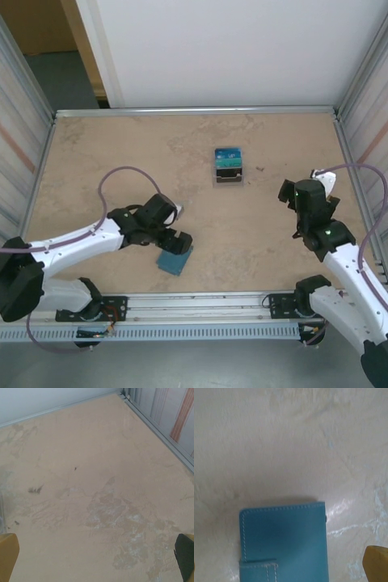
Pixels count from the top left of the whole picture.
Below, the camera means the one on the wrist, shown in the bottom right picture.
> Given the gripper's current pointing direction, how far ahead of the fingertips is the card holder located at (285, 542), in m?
about 0.037 m
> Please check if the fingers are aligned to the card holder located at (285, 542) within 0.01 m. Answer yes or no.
no
